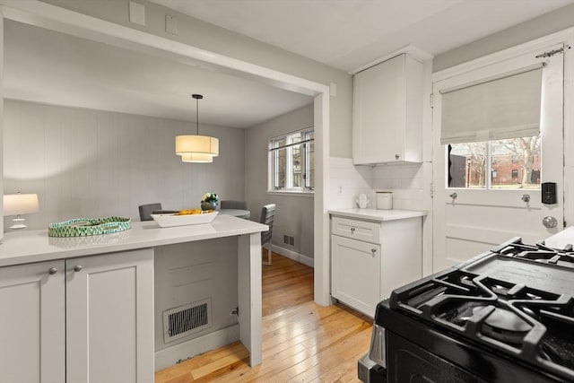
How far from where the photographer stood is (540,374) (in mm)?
357

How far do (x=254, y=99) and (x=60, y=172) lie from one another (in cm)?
329

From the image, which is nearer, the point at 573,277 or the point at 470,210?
the point at 573,277

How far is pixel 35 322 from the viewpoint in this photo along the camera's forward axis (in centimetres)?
110

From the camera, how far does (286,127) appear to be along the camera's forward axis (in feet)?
14.9

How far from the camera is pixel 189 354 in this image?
71.6 inches

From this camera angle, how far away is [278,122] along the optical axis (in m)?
4.76

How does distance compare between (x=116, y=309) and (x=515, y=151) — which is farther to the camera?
(x=515, y=151)

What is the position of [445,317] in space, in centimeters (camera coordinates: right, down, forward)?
(30, 24, 51)

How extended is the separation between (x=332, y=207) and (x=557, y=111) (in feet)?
5.89

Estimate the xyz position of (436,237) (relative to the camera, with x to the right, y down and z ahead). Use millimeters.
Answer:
(1390, 426, 2469)

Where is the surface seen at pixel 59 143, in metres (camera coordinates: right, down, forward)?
(-3.59, -0.76, 4.18)

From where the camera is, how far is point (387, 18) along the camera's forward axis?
6.43 feet

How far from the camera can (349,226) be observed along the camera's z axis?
247 cm

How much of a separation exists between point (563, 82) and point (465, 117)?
0.59 m

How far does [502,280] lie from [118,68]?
11.8ft

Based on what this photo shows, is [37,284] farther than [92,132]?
No

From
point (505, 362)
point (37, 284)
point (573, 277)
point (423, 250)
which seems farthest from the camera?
point (423, 250)

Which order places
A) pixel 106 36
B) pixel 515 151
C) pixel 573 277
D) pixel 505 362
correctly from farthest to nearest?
1. pixel 515 151
2. pixel 106 36
3. pixel 573 277
4. pixel 505 362

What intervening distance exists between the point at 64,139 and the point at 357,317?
16.3 feet

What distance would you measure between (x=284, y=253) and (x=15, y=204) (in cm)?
362

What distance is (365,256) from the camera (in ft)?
7.57

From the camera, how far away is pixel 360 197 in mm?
2811
